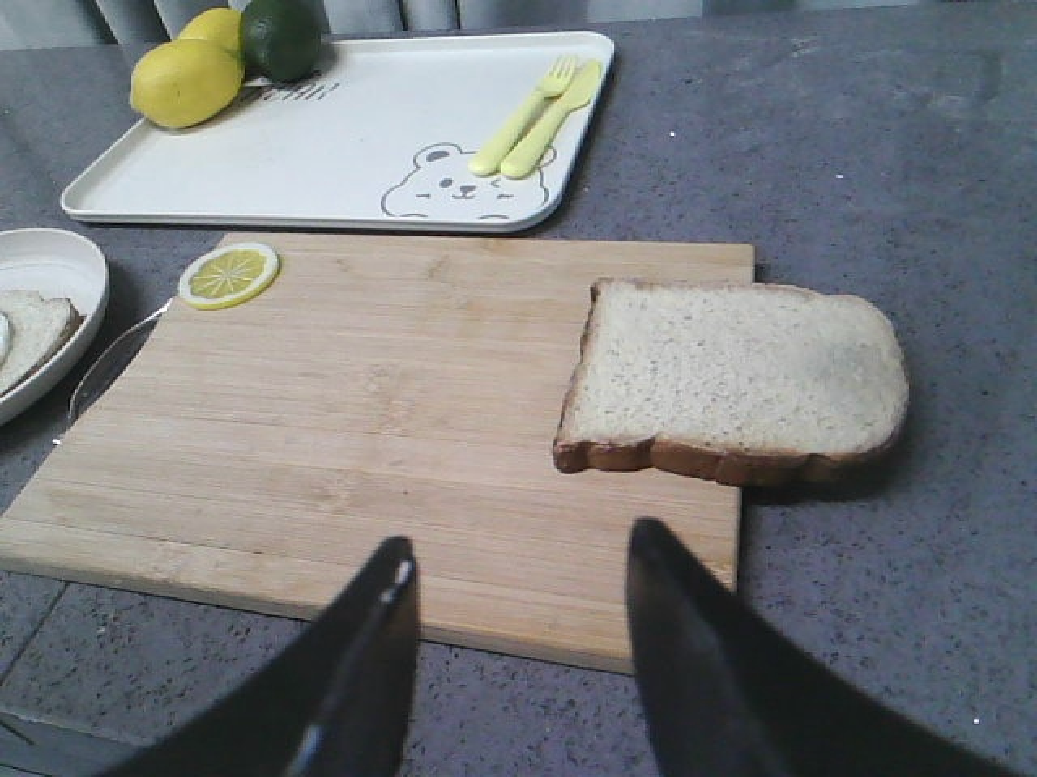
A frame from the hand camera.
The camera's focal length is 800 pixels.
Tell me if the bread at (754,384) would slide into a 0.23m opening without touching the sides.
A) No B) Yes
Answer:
B
